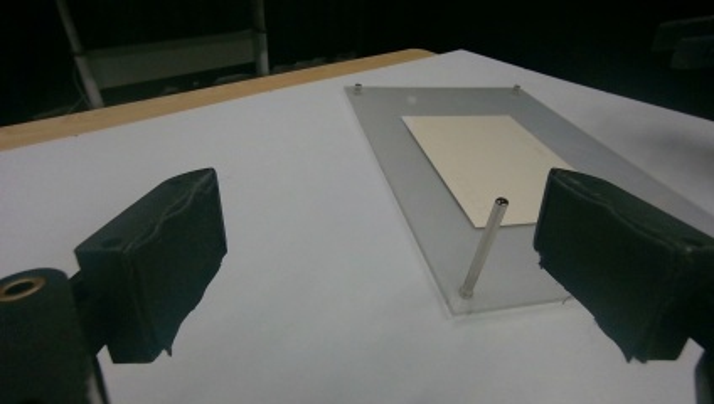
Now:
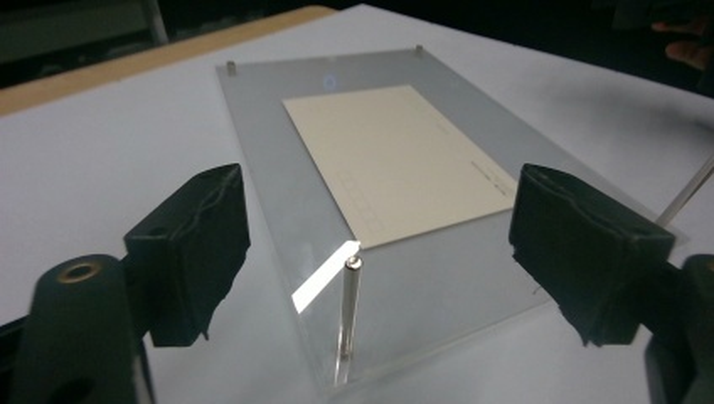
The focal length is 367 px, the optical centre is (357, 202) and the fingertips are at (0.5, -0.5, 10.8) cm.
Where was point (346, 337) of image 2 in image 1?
[472, 280]
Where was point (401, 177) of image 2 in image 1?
[506, 182]
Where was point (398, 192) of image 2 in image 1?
[503, 192]
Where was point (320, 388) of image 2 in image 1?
[446, 313]
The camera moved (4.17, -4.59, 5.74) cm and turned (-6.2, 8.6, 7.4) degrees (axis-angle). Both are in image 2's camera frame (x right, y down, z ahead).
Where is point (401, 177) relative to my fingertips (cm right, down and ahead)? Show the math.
Same point in image 1: (506, 182)
Lens distortion: small
Corrected for the turn = (506, 182) rotated by (6.2, -8.6, -7.4) degrees = (441, 129)
Disparity in y = 129 − 177 = -48 px
Pixels from centre = 129 − 202 = -73 px
Depth = (focal length × move down − pixels from centre × move ahead) ÷ disparity = (367 × (-4.59) − (-73) × 5.74) ÷ (-48) = (-1684.53 − (-419.02)) ÷ (-48) = -1265.51 ÷ (-48) = 26.4 cm
Right of the camera = (x − centre x) × depth ÷ focal length = (401 − 357) × 26.4 ÷ 367 = 3.2 cm
Down from the camera = (y − centre y) × depth ÷ focal length = (177 − 202) × 26.4 ÷ 367 = -1.8 cm
From the fingertips = (right, down, depth) − fingertips = (3.2, -1.8, 26.4) − (0.5, -0.5, 10.8) = (2.7, -1.3, 15.6) cm
Between the fingers? no
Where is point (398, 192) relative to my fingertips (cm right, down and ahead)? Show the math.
Same point in image 1: (503, 192)
Lens distortion: small
Corrected for the turn = (503, 192) rotated by (6.2, -8.6, -7.4) degrees = (439, 139)
Disparity in y = 139 − 192 = -53 px
Pixels from centre = 139 − 202 = -63 px
Depth = (focal length × move down − pixels from centre × move ahead) ÷ disparity = (367 × (-4.59) − (-63) × 5.74) ÷ (-53) = (-1684.53 − (-361.62)) ÷ (-53) = -1322.91 ÷ (-53) = 25.0 cm
Right of the camera = (x − centre x) × depth ÷ focal length = (398 − 357) × 25.0 ÷ 367 = 2.8 cm
Down from the camera = (y − centre y) × depth ÷ focal length = (192 − 202) × 25.0 ÷ 367 = -0.7 cm
From the fingertips = (right, down, depth) − fingertips = (2.8, -0.7, 25.0) − (0.5, -0.5, 10.8) = (2.3, -0.2, 14.2) cm
Between the fingers? no
